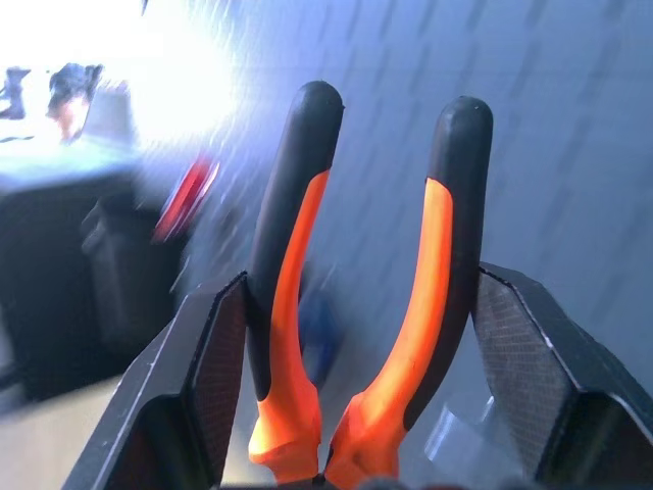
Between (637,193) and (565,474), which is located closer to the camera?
(565,474)

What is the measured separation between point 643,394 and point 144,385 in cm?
7.6

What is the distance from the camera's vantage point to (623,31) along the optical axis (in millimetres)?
126

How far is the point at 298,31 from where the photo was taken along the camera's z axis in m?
0.237

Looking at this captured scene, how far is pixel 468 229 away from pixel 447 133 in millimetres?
22

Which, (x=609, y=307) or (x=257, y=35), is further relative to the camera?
(x=257, y=35)

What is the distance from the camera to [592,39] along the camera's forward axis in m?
0.132

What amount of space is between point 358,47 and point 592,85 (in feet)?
0.365

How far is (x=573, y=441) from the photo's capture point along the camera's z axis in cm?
6.3

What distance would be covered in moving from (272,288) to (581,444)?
6.3 centimetres

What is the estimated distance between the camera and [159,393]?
61 mm

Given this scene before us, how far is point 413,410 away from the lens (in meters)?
0.091

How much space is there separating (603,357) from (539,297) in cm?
1.5

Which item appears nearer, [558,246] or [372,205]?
[558,246]

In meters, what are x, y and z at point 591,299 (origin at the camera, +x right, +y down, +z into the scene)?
(0.093, 0.019, 0.137)

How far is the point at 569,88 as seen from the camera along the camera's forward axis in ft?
0.451

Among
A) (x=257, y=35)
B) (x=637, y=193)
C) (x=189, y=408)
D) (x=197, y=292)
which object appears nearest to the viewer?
(x=189, y=408)

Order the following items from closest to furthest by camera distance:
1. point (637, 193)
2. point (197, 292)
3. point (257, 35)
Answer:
point (197, 292) < point (637, 193) < point (257, 35)

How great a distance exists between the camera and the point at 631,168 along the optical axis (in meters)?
0.127

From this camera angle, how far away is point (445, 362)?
0.297ft

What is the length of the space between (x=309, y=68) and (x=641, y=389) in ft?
0.726

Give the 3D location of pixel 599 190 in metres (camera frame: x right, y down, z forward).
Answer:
(0.093, -0.018, 0.133)

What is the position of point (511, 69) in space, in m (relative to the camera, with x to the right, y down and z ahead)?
(0.072, -0.066, 0.151)
